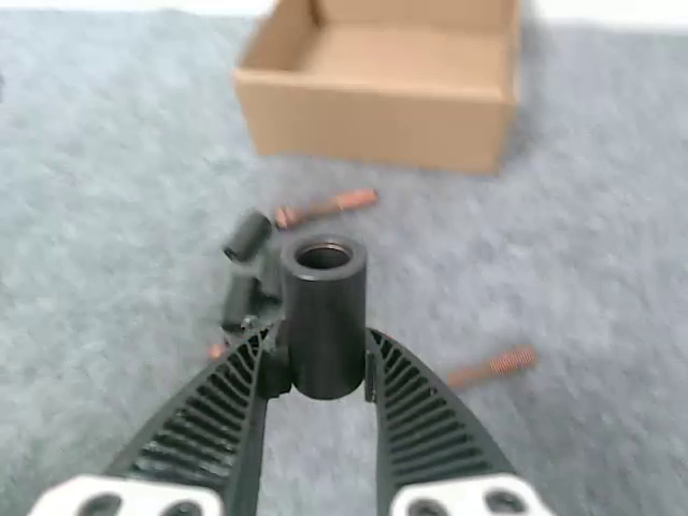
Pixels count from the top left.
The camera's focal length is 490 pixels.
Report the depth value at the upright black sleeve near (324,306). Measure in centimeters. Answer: 10.9 centimeters.
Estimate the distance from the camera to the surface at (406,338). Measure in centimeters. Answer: 28.3 centimeters.
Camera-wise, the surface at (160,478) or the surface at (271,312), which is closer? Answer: The surface at (160,478).
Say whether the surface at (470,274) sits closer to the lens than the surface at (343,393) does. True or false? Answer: False.
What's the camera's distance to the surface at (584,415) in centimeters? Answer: 25.1 centimeters.
